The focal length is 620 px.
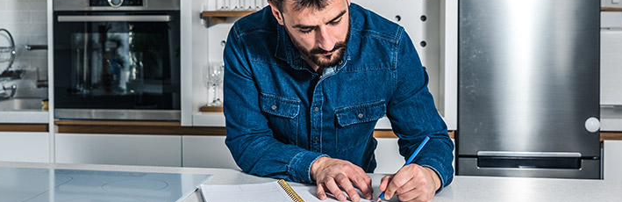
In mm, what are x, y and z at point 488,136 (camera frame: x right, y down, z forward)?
(742, 149, 2604)

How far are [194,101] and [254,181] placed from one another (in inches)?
60.6

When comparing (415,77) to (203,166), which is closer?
(415,77)

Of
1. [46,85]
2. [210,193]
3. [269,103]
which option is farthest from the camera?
[46,85]

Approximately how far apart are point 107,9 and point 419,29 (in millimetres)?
1457

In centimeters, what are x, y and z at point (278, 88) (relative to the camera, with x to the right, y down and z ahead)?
(-8, -3, 150)

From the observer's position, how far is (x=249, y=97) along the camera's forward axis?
1468mm

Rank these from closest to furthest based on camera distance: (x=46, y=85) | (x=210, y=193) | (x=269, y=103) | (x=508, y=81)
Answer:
(x=210, y=193)
(x=269, y=103)
(x=508, y=81)
(x=46, y=85)

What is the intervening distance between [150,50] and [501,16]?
154cm

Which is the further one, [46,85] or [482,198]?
[46,85]

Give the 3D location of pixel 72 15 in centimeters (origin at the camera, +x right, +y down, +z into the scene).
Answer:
(-110, -39, 283)

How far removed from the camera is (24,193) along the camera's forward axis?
1197 millimetres

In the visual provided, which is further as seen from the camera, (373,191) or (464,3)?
(464,3)

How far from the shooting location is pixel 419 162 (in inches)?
51.9

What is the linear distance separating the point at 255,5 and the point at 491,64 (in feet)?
3.77

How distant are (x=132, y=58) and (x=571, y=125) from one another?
1942 mm

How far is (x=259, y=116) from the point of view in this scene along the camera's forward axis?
4.85ft

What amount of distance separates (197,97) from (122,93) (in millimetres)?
347

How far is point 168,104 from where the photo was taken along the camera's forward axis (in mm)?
2826

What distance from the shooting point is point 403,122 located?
150 cm

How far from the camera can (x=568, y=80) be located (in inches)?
101

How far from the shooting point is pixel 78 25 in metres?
2.83

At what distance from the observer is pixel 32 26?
10.9 ft
